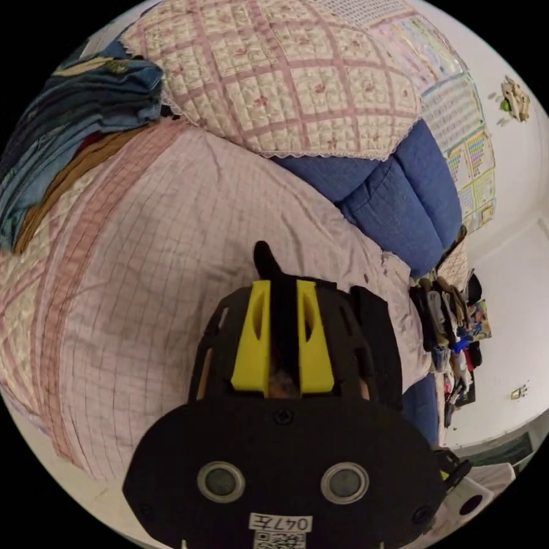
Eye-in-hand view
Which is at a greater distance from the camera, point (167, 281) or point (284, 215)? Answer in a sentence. That would be point (284, 215).
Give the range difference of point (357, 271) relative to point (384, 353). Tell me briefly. Just about 17.9 cm.
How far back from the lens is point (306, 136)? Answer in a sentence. Point (306, 136) sits about 52.9 cm away.
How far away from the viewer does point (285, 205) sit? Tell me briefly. Maybe 57.4 cm.
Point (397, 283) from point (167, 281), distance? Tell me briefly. 128.9 cm
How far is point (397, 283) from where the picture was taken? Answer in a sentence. I'd say 103.1 cm.
